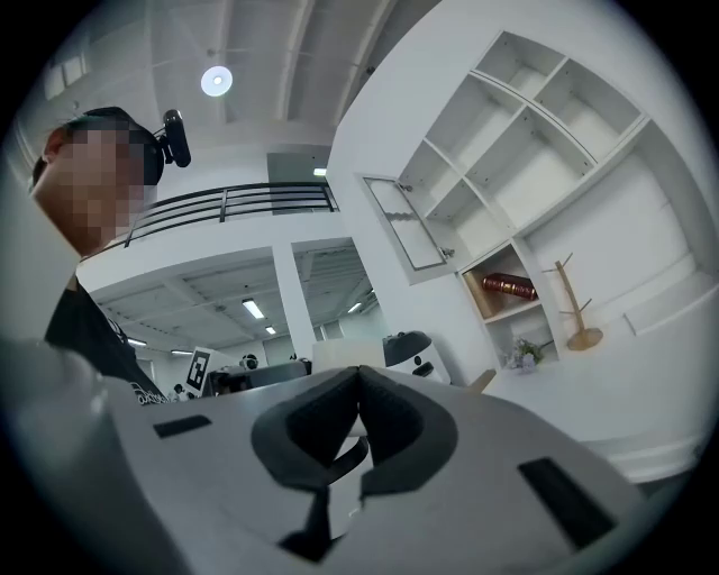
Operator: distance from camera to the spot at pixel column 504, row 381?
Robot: 21.5 in.
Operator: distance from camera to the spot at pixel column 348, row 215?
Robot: 79.6 in.
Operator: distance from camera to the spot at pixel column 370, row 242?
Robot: 68.4 in.
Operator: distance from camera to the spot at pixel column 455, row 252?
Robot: 30.5 in.
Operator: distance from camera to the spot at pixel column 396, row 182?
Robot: 33.7 in.
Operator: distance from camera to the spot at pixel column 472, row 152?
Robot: 25.7 in.
